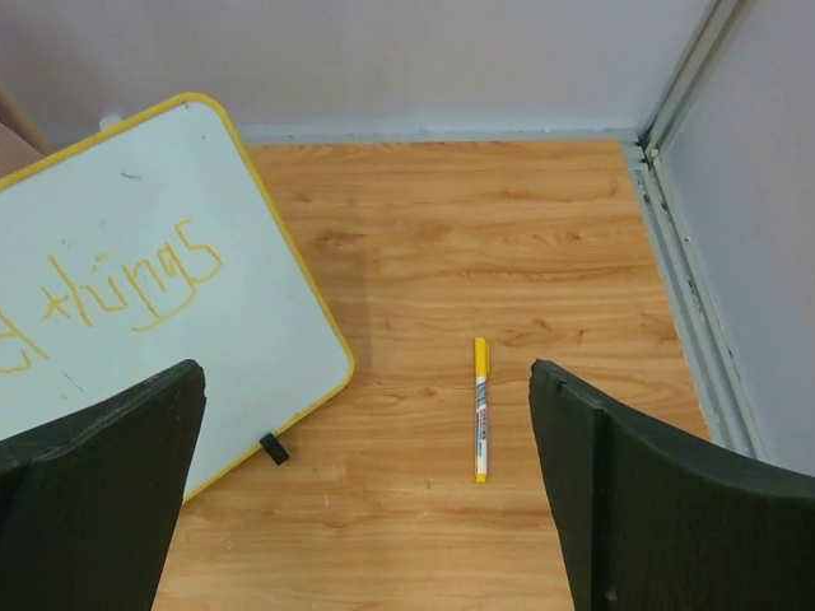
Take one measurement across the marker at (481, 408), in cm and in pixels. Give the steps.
True size ≈ 14.0 cm
Edges: (481, 337), (481, 483)
Apparent size = 483 - 337 = 146 px
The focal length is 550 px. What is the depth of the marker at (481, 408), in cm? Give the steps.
Distance = focal length · true size / apparent size = 550 · 14.0 / 146 = 52.7 cm
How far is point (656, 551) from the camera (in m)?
0.081
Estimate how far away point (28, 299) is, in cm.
36.2
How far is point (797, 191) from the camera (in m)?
0.494
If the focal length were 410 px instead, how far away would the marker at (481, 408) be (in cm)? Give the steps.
Distance = focal length · true size / apparent size = 410 · 14.0 / 146 = 39.3 cm
